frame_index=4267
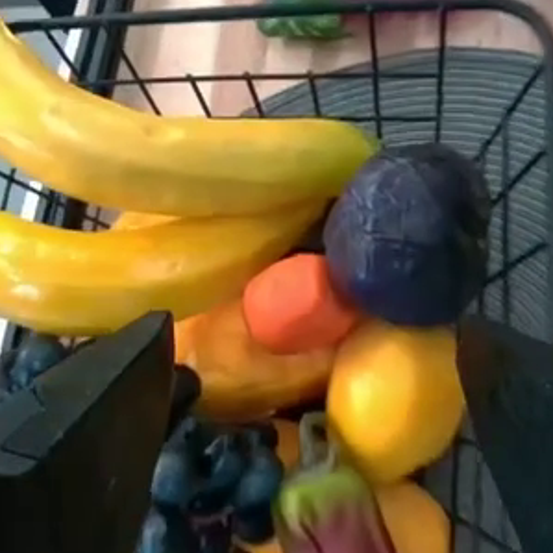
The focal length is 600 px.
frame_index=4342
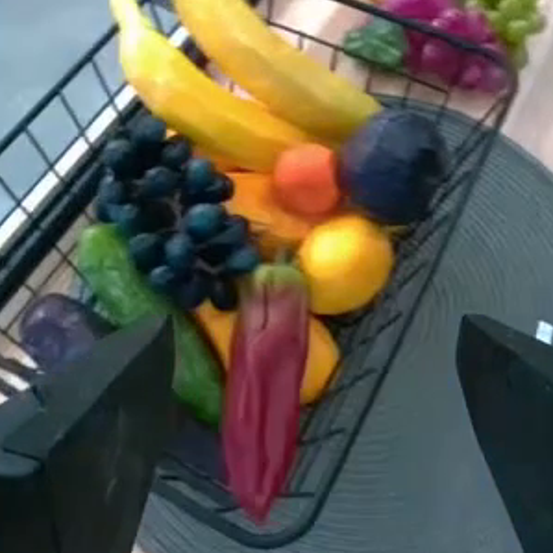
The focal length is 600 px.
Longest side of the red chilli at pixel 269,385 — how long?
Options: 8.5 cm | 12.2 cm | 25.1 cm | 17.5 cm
12.2 cm
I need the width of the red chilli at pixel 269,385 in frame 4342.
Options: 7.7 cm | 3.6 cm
3.6 cm
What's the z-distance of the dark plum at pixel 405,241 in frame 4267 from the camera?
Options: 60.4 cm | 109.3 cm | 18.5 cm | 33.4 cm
18.5 cm
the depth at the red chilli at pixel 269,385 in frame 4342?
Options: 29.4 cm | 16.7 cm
29.4 cm
